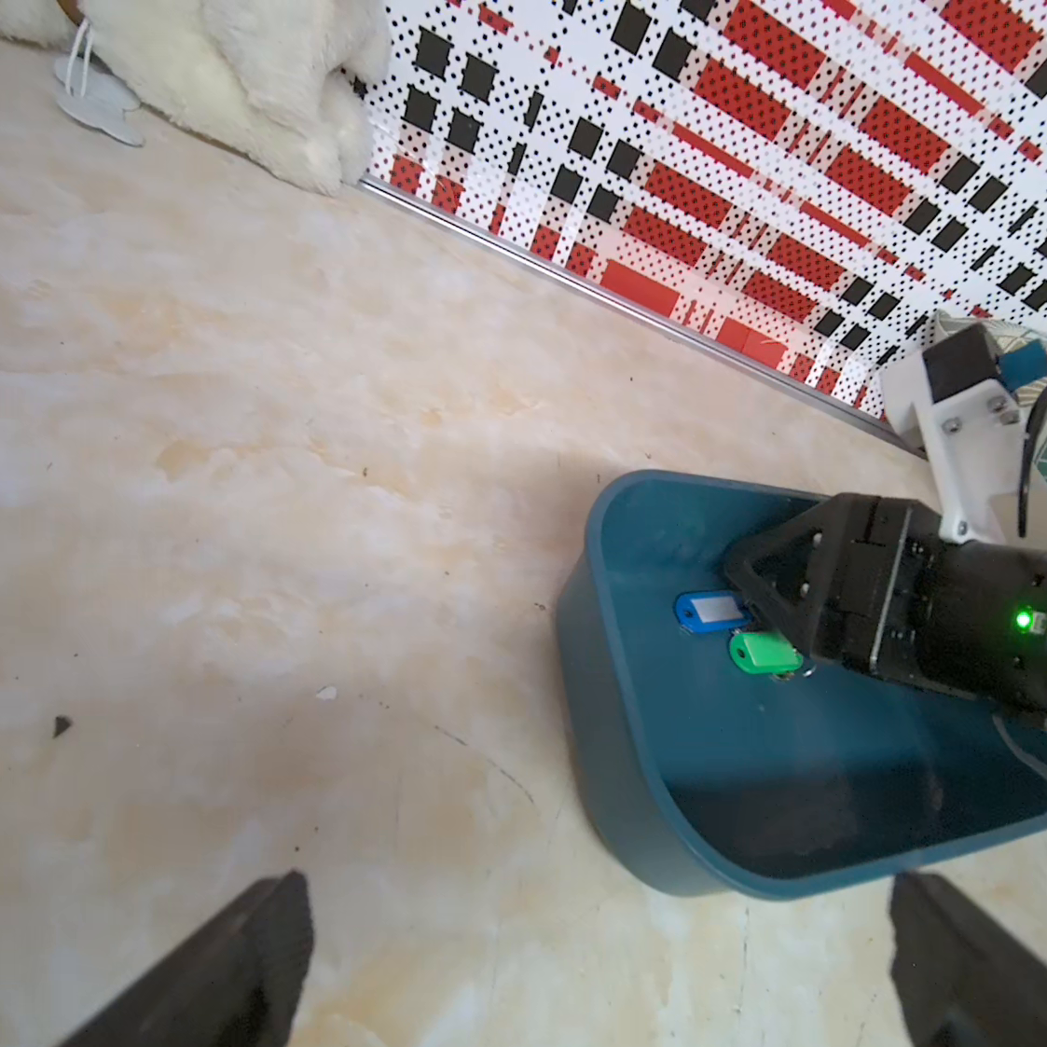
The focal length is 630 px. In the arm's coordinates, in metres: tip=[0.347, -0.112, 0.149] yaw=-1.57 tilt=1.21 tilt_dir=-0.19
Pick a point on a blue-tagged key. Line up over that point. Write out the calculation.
Blue-tagged key: pixel (708, 612)
Where the gripper would land: (391, 1011)
Gap right in the image ≈ 0.127 m
Gap up in the image ≈ 0.166 m
Image right, in the arm's axes = (cos(yaw), sin(yaw)) = (cos(-1.57), sin(-1.57)) = (0.001, -1.000)
Image up, in the arm's axes = (-sin(yaw), cos(yaw)) = (1.000, 0.001)
Move = gap right × image right + gap up × image up = 0.127 × (0.001, -1.000) + 0.166 × (1.000, 0.001) = (0.166, -0.127) m
Goal = tip + move = (0.347, -0.112) + (0.166, -0.127) = (0.513, -0.239) m
Length of the move = √(0.166² + (-0.127)²) = 0.209 m
Lined up already (within 0.02 m)? 0.209 ≥ 0.02, so no
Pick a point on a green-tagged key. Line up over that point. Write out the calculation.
Green-tagged key: pixel (761, 654)
Where the gripper would land: (391, 1011)
Gap right in the image ≈ 0.158 m
Gap up in the image ≈ 0.151 m
Image right, in the arm's axes = (cos(yaw), sin(yaw)) = (cos(-1.57), sin(-1.57)) = (0.001, -1.000)
Image up, in the arm's axes = (-sin(yaw), cos(yaw)) = (1.000, 0.001)
Move = gap right × image right + gap up × image up = 0.158 × (0.001, -1.000) + 0.151 × (1.000, 0.001) = (0.151, -0.158) m
Goal = tip + move = (0.347, -0.112) + (0.151, -0.158) = (0.498, -0.270) m
Length of the move = √(0.151² + (-0.158)²) = 0.219 m
Lined up already (within 0.02 m)? 0.219 ≥ 0.02, so no
